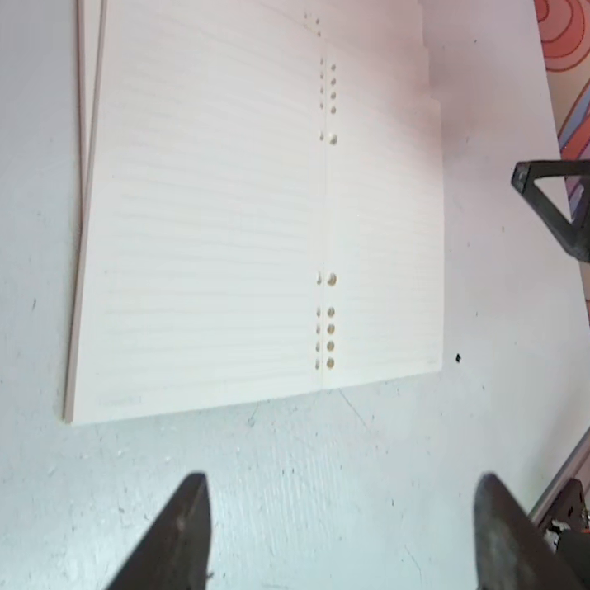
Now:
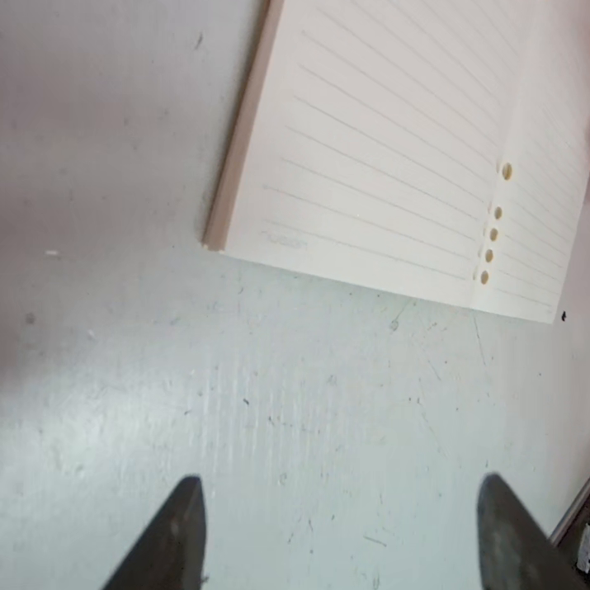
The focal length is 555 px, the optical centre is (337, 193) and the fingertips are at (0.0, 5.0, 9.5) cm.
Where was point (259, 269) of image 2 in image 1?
[109, 423]
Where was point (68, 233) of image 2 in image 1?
out of view
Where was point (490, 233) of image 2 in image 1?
[326, 329]
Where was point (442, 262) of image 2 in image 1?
[277, 368]
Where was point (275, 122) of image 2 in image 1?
[98, 330]
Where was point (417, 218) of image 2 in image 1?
[243, 345]
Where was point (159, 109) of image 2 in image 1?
[14, 353]
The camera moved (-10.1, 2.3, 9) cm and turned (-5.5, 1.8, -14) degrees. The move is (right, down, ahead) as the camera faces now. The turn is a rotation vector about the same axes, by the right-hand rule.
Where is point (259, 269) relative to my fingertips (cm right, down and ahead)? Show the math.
Same point in image 1: (109, 423)
Lens distortion: small
Corrected for the turn = (109, 423) rotated by (5.5, -1.8, 14) degrees = (54, 304)
Disparity in x = 54 - 259 = -205 px
Pixels from centre = 54 - 337 = -283 px
Depth = (focal length * move right - pixels from centre * move ahead) / disparity = (555 * (-10.1) - (-283) * 9) / (-205) = (-5605.5 - (-2547)) / (-205) = -3058.5 / (-205) = 14.9 cm
Right of the camera = (x - centre x) * depth / focal length = (259 - 337) * 14.9 / 555 = -2.1 cm
Down from the camera = (y - centre y) * depth / focal length = (269 - 193) * 14.9 / 555 = 2.0 cm
From the fingertips = (right, down, depth) - fingertips = (-2.1, 2.0, 14.9) - (0.0, 5.0, 9.5) = (-2.1, -3.0, 5.4) cm
Would closing now pinch that exact spot? no
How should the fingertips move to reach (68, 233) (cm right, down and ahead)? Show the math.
Same point in image 1: out of view, so can't triangulate
Estimated depth ~ 11.3 cm
Right of the camera = (x - centre x) * depth / focal length = (68 - 337) * 11.3 / 555 = -5.5 cm
Down from the camera = (y - centre y) * depth / focal length = (233 - 193) * 11.3 / 555 = 0.8 cm
From the fingertips = (right, down, depth) - fingertips = (-5.5, 0.8, 11.3) - (0.0, 5.0, 9.5) = (-5.5, -4.2, 1.8) cm
Would closing now pinch that exact spot? no
